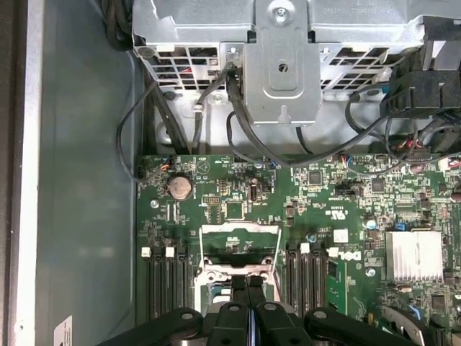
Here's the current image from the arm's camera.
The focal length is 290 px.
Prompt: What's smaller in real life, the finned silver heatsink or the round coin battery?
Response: The round coin battery

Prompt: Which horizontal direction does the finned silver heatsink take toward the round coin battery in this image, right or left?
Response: Left

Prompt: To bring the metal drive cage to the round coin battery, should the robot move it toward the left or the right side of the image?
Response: Left

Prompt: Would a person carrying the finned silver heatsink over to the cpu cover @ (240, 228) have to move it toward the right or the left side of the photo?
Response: Left

